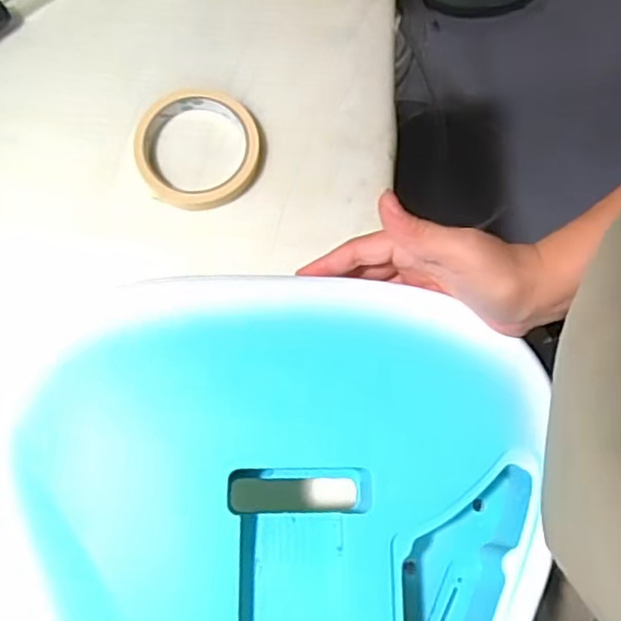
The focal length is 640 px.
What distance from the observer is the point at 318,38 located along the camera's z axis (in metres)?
0.535

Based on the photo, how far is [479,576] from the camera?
1.245 feet

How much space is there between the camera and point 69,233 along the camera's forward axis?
48.6 cm

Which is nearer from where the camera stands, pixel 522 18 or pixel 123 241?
pixel 123 241

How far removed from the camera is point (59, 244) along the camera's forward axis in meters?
0.483

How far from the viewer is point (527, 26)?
1342 millimetres

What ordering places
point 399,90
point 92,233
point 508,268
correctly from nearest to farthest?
point 508,268
point 92,233
point 399,90

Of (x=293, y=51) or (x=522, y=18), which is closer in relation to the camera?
(x=293, y=51)

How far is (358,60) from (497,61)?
0.921m

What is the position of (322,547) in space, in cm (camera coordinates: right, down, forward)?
(0.7, 13.2, 35.4)

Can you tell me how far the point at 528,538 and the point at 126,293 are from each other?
0.261 m

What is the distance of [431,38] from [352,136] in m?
0.937

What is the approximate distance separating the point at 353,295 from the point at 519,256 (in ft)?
0.313

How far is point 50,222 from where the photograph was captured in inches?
19.18

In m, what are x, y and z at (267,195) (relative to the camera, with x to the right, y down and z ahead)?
(-0.033, -0.089, 0.493)

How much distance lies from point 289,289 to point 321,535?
0.463 ft

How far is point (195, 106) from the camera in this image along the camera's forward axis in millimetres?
507

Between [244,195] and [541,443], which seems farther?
[244,195]

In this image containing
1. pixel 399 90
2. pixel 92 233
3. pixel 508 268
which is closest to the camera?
pixel 508 268

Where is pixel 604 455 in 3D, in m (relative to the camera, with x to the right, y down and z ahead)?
(0.104, 0.051, 0.224)

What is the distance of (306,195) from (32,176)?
21.4 centimetres

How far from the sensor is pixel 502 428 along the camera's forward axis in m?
0.370

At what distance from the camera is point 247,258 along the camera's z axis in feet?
1.604
